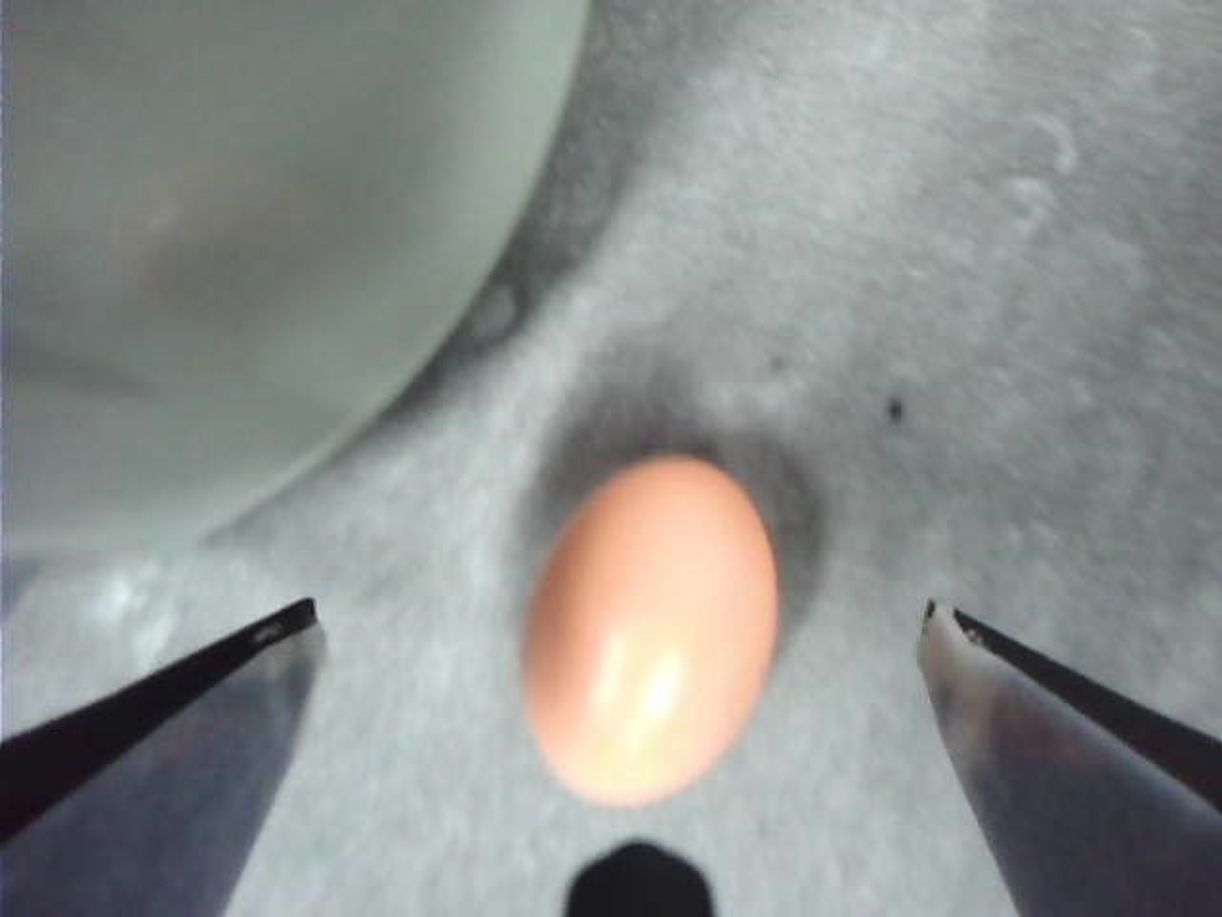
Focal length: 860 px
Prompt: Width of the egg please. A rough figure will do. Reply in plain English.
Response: 0.04 m, roughly.

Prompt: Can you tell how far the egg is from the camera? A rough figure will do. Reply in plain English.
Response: About 0.14 m.

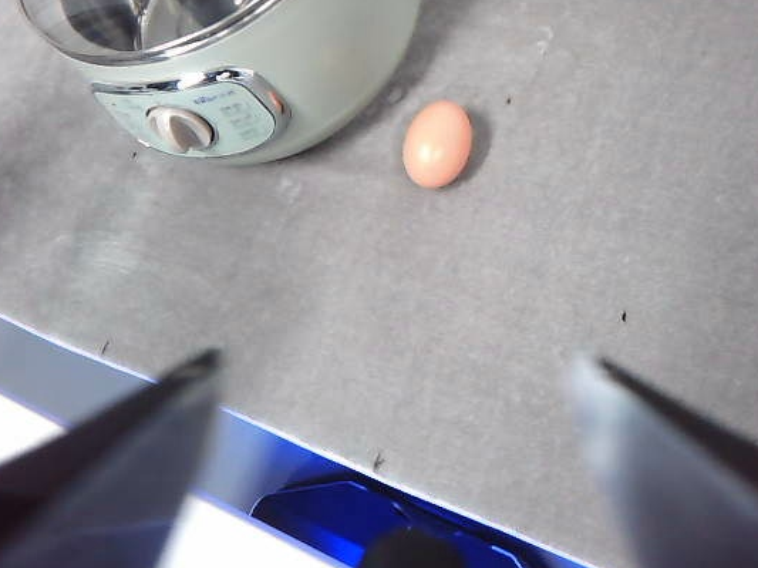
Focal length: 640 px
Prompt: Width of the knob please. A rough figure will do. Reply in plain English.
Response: 0.04 m, roughly.

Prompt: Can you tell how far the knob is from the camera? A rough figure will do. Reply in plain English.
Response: About 0.38 m.

